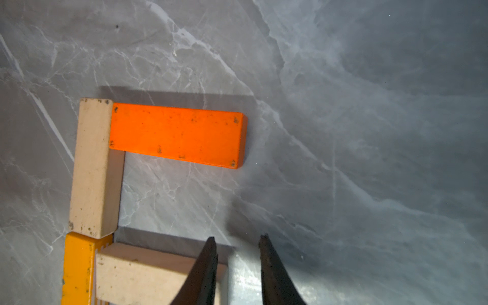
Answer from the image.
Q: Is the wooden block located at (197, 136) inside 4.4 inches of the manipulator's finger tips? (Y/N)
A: Y.
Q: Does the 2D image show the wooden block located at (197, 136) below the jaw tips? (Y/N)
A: N.
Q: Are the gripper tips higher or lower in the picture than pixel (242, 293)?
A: Higher.
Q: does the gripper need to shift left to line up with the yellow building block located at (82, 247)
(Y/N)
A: Y.
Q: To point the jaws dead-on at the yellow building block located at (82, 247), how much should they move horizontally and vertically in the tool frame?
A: 10.9 centimetres to the left and 2.2 centimetres down.
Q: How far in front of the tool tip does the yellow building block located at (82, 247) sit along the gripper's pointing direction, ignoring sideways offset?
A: Approximately 1.4 centimetres.
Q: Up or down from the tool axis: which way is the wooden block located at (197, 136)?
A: Up.
